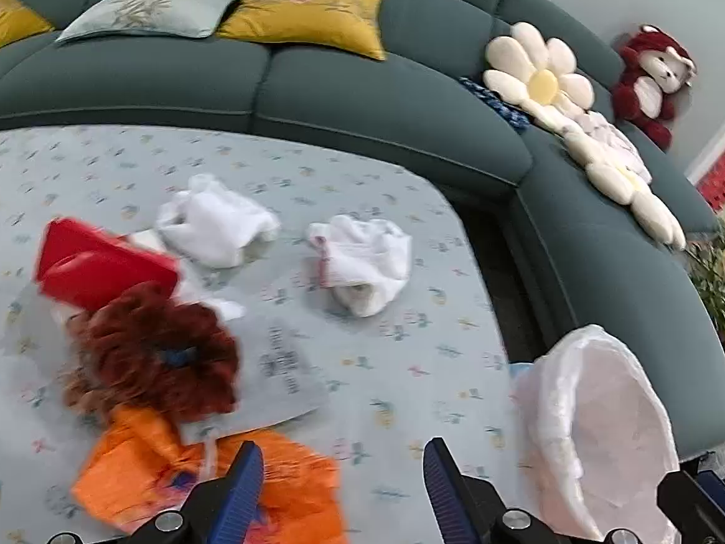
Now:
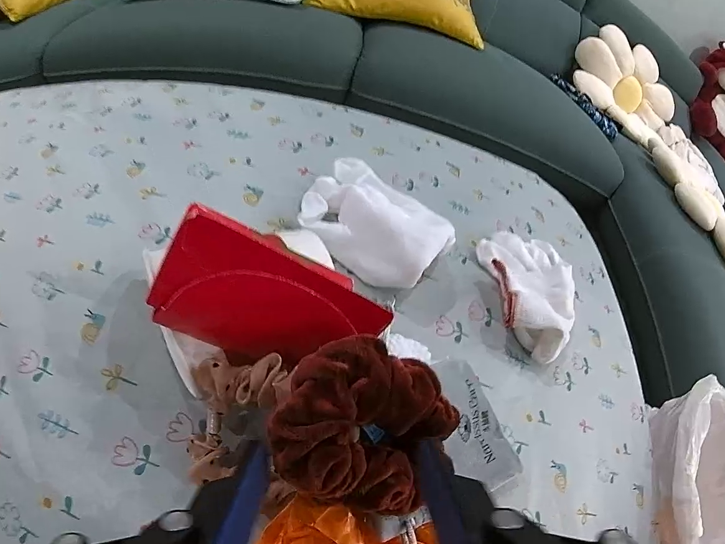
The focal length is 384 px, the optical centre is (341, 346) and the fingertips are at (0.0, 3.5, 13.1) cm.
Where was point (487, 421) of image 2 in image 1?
[293, 361]
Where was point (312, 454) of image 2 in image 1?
[106, 358]
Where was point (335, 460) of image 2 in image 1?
[120, 361]
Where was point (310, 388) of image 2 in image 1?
[107, 315]
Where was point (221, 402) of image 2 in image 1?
[78, 343]
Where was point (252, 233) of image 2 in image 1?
[92, 230]
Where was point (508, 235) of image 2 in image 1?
[342, 217]
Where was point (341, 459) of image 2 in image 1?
[126, 362]
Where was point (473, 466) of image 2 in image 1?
[276, 396]
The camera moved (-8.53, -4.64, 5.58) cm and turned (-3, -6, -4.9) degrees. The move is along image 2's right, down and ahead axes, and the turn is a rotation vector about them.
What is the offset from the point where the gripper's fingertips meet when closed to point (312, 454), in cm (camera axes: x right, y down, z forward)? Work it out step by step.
In image 1: (106, 358)
Lens distortion: too large to triangulate
Estimated depth: about 11.7 cm
Right of the camera = (x - centre x) * depth / focal length = (312 - 341) * 11.7 / 384 = -0.9 cm
Down from the camera = (y - centre y) * depth / focal length = (454 - 346) * 11.7 / 384 = 3.3 cm
From the fingertips = (right, down, depth) - fingertips = (-0.9, 3.3, 11.7) - (0.0, 3.5, 13.1) = (-0.9, -0.2, -1.4) cm
Between the fingers? yes
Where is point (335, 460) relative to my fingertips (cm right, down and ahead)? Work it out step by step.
In image 1: (120, 361)
Lens distortion: too large to triangulate
Estimated depth: about 11.6 cm
Right of the camera = (x - centre x) * depth / focal length = (335 - 341) * 11.6 / 384 = -0.2 cm
Down from the camera = (y - centre y) * depth / focal length = (460 - 346) * 11.6 / 384 = 3.4 cm
From the fingertips = (right, down, depth) - fingertips = (-0.2, 3.4, 11.6) - (0.0, 3.5, 13.1) = (-0.2, -0.1, -1.5) cm
Between the fingers? yes
